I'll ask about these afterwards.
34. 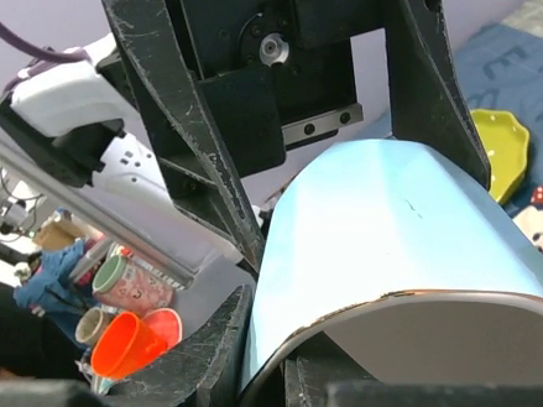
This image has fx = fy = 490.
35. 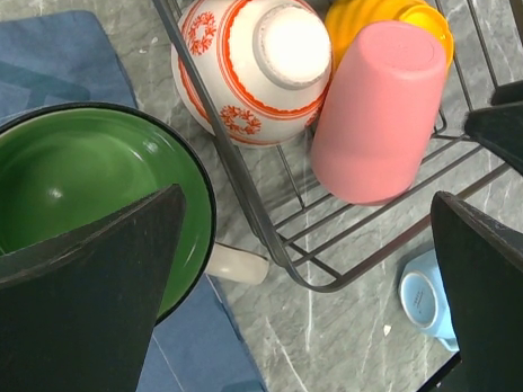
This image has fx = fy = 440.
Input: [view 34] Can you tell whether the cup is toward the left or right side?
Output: left
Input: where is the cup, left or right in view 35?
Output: right
